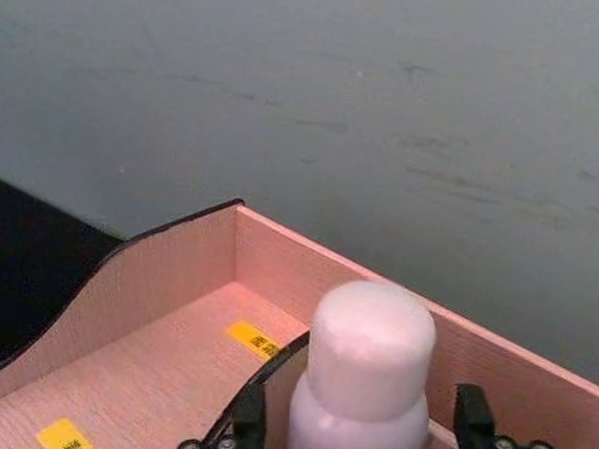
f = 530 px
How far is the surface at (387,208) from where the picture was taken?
Maybe 34.8 centimetres.
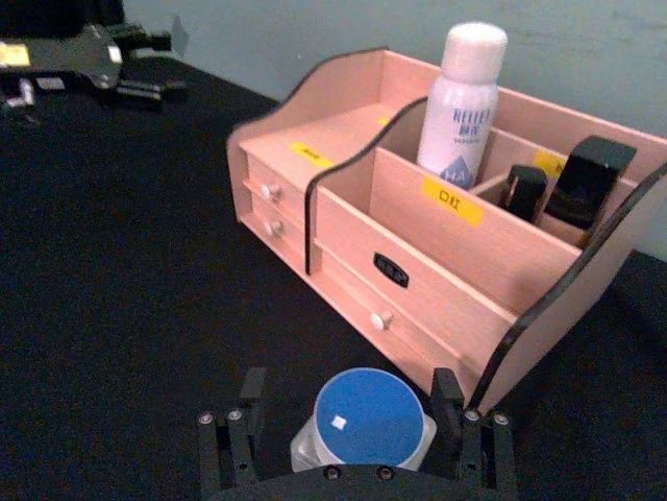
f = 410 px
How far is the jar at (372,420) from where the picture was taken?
Maybe 19.8 centimetres.
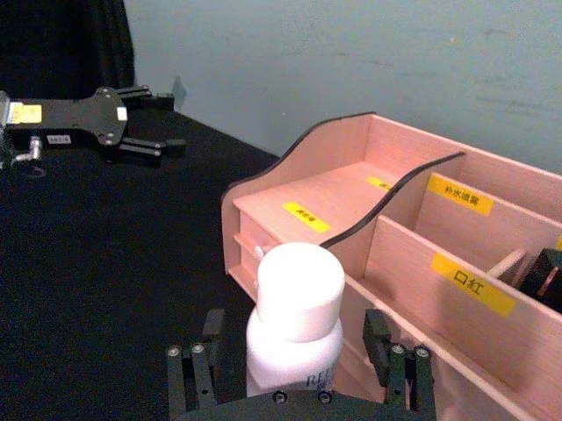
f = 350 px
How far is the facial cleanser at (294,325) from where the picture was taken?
Maybe 13.2 centimetres.
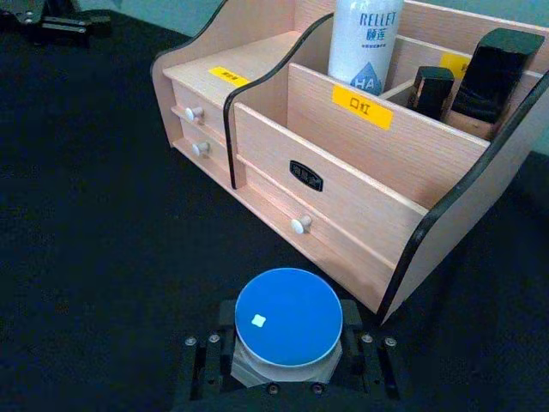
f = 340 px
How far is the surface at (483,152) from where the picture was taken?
Maybe 18.6 centimetres.
